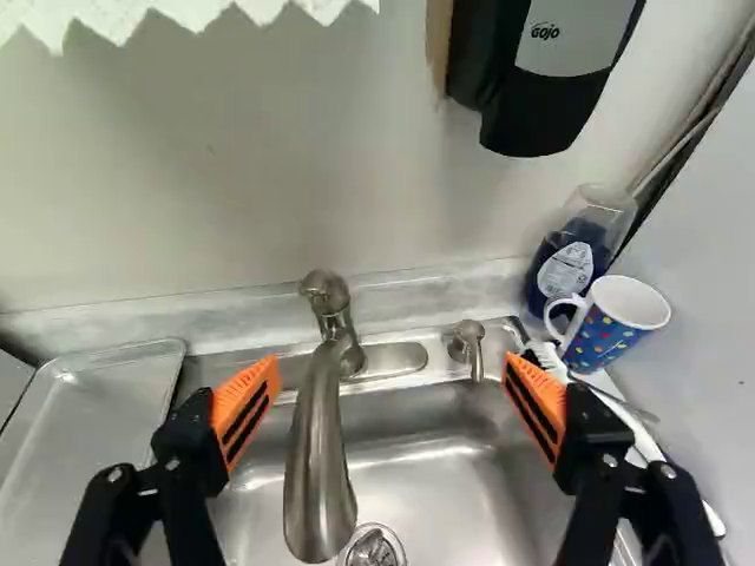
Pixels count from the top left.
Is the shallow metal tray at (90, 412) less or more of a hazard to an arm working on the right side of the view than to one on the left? Less.
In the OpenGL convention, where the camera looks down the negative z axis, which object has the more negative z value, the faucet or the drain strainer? The drain strainer.
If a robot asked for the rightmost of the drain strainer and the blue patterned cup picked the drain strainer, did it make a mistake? Yes.
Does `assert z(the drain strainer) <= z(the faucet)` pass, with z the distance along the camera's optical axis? No.
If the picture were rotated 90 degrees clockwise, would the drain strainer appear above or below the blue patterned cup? Above.
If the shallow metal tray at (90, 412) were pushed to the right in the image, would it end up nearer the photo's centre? Yes.
